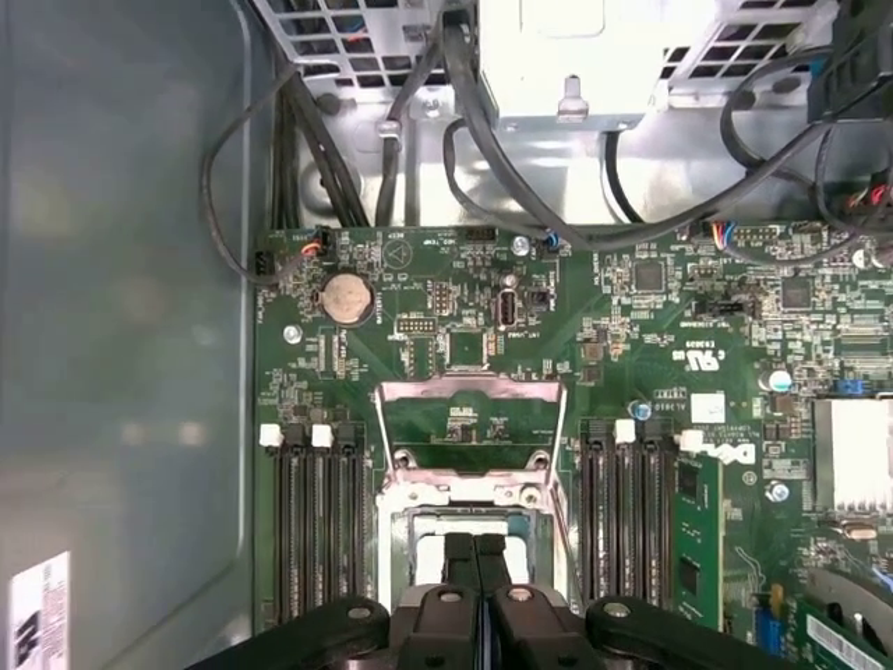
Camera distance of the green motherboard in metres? 0.223 m or so.
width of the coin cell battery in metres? Just about 0.023 m.
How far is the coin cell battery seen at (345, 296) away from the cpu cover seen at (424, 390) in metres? Around 0.050 m, point to point.
